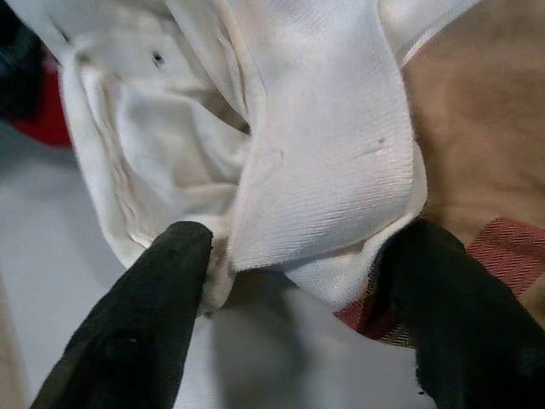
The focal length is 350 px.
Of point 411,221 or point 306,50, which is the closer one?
point 411,221

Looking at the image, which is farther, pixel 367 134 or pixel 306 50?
pixel 306 50

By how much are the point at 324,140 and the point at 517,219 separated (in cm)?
5.6

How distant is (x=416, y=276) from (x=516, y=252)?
1.39 inches

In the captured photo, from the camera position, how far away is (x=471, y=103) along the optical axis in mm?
90

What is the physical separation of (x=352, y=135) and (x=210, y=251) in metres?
0.047

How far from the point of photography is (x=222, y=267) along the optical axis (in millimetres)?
93

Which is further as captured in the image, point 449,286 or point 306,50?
point 306,50

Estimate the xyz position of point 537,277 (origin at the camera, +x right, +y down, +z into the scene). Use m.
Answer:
(0.067, 0.020, 0.086)

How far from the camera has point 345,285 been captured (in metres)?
0.079

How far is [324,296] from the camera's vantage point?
8.1 cm

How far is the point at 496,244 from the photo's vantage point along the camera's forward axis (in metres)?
0.089

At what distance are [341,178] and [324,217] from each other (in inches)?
0.41

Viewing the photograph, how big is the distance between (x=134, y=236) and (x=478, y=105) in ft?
0.361

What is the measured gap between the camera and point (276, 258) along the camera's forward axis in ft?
0.252

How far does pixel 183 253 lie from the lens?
3.30 inches

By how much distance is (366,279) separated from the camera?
7.7 centimetres

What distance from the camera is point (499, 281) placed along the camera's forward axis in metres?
0.069

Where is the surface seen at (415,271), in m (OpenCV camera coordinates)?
(0.031, 0.015, 0.073)

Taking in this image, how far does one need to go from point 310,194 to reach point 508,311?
4.6 cm

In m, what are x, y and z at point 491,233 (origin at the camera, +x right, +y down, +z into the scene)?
(0.058, 0.009, 0.089)
